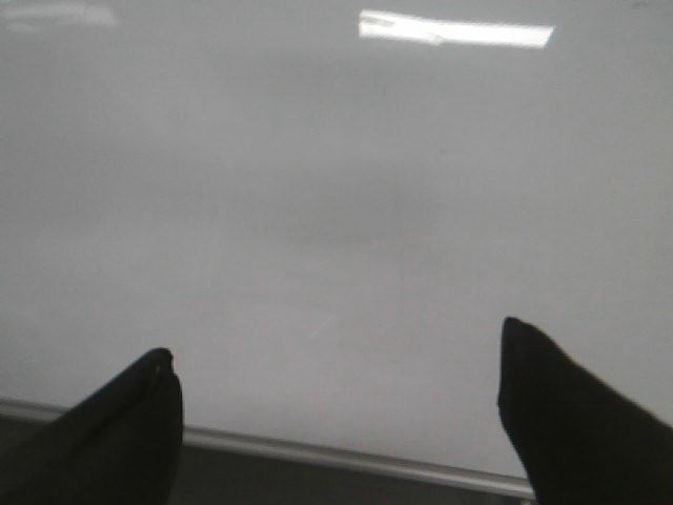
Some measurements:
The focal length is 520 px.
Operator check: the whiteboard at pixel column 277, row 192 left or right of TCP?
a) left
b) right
a
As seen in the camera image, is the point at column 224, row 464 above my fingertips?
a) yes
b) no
b
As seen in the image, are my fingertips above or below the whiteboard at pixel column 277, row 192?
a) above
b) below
b
